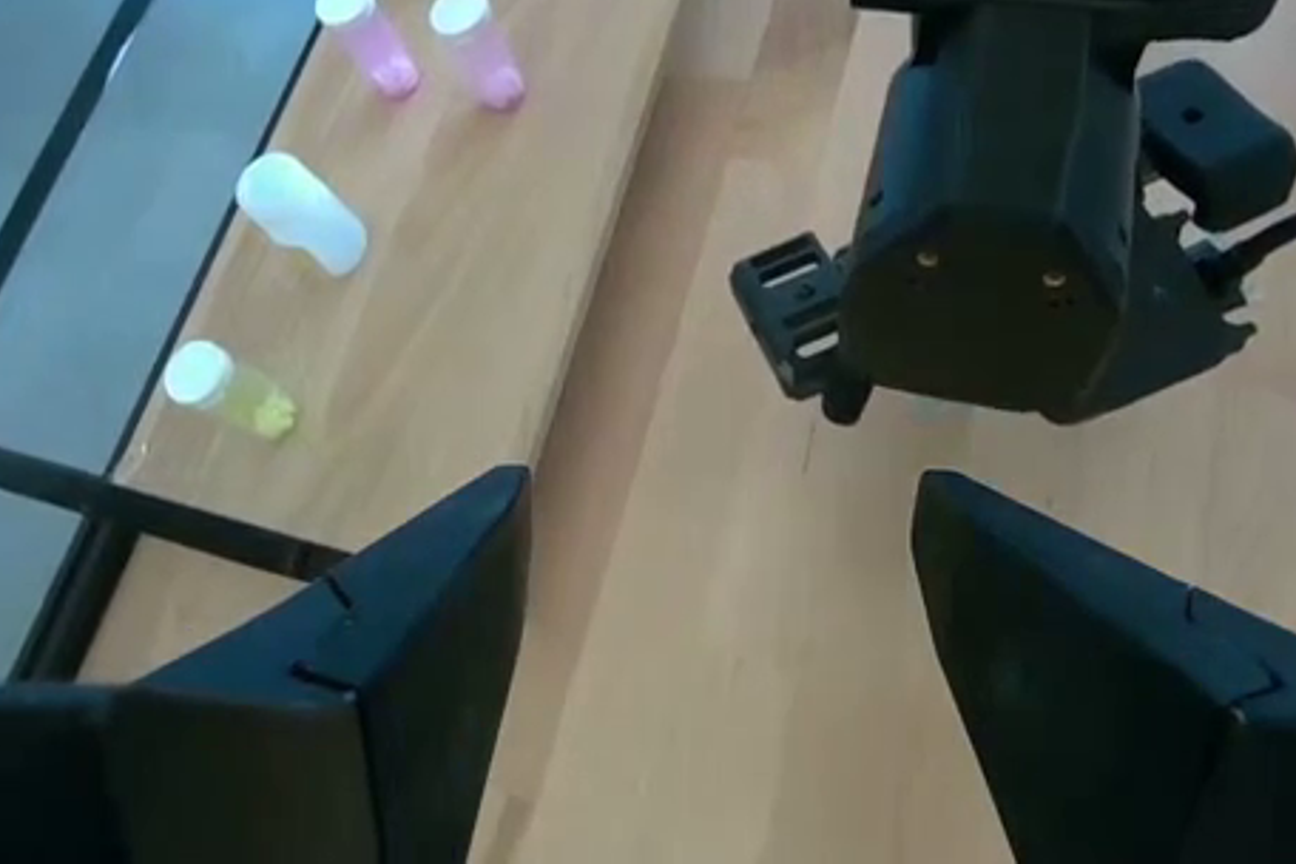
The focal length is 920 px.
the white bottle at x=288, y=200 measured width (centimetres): 3.4
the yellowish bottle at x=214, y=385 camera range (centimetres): 36.6
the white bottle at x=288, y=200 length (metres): 0.067
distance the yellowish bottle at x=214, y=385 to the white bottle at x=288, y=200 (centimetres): 8.6
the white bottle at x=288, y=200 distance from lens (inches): 15.5
